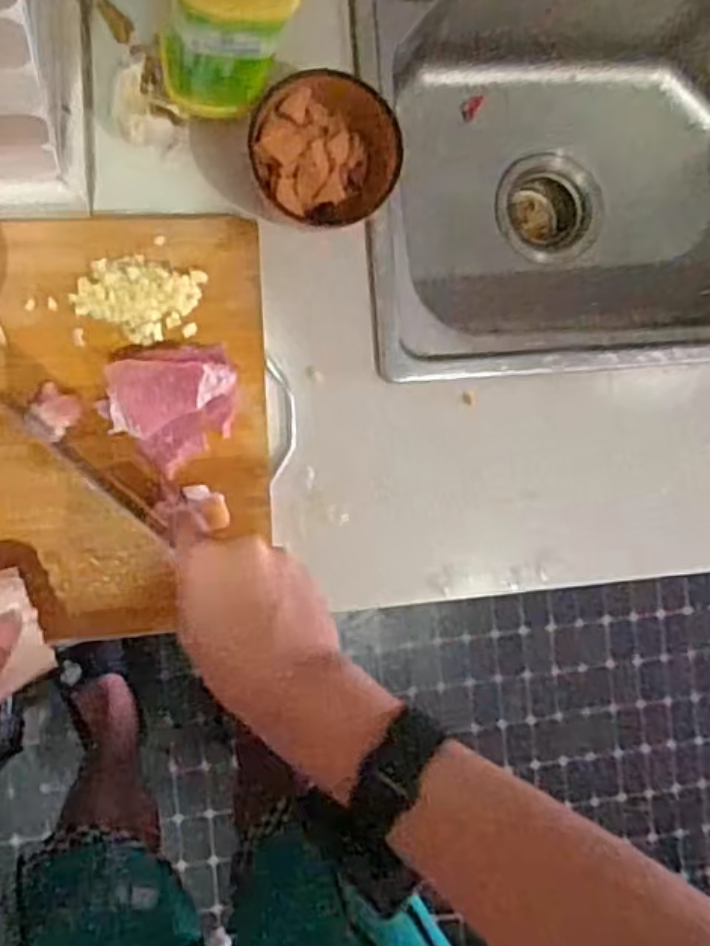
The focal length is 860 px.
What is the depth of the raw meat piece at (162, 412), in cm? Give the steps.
Endpoints: (107, 405), (237, 405)
Actual size ≈ 8.6 cm
Apparent size = 237 - 107 = 130 px
Distance from the camera = focal length · actual size / apparent size = 860 · 8.6 / 130 = 56.9 cm
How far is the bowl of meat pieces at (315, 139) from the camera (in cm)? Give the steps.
Endpoints: (324, 69), (324, 228)
Actual size ≈ 10.9 cm
Apparent size = 228 - 69 = 159 px
Distance from the camera = focal length · actual size / apparent size = 860 · 10.9 / 159 = 59.0 cm
